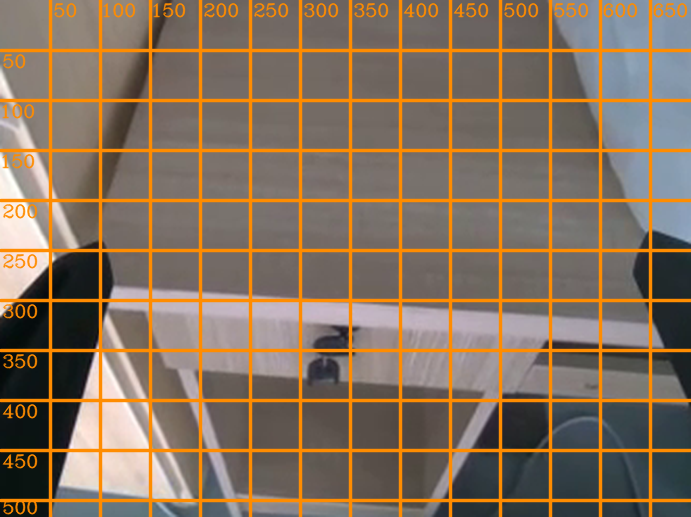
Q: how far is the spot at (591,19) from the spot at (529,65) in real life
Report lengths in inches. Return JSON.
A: {"answer_in": 2.8}
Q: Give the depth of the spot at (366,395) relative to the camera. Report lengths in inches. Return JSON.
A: {"answer_in": 41.7}
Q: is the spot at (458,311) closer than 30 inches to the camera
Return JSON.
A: {"answer": true}
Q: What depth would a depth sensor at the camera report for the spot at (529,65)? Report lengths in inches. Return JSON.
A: {"answer_in": 23.7}
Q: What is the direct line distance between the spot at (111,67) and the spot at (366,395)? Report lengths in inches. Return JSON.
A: {"answer_in": 26.5}
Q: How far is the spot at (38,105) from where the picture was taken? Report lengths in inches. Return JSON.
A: {"answer_in": 16.7}
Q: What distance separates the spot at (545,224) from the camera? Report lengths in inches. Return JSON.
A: {"answer_in": 19.5}
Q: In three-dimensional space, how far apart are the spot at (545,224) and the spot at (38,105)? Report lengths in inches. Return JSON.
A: {"answer_in": 13.7}
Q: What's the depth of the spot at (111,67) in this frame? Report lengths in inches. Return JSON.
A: {"answer_in": 20.9}
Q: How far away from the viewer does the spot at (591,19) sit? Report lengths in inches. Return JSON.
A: {"answer_in": 21.2}
